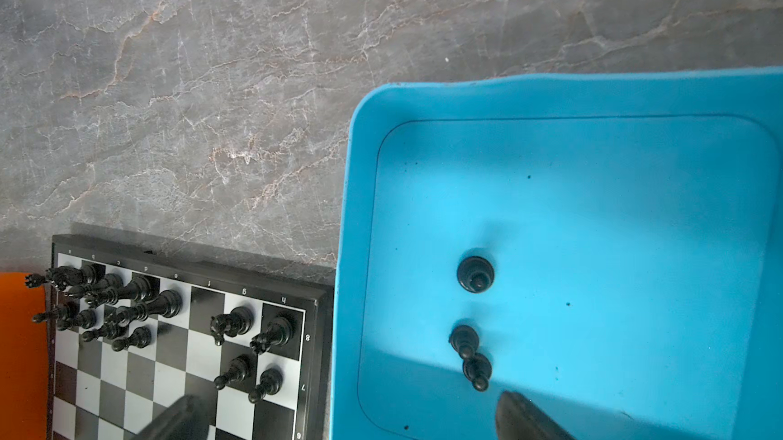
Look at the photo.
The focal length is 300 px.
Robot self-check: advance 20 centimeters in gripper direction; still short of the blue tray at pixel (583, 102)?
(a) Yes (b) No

(b) No

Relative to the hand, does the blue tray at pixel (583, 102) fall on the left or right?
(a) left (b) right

(b) right

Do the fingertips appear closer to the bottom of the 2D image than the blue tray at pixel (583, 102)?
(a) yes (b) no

(a) yes

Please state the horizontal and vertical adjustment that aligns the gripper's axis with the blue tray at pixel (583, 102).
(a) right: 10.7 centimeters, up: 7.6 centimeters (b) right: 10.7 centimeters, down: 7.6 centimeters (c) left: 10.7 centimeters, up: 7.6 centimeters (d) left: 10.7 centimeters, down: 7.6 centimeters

(a) right: 10.7 centimeters, up: 7.6 centimeters

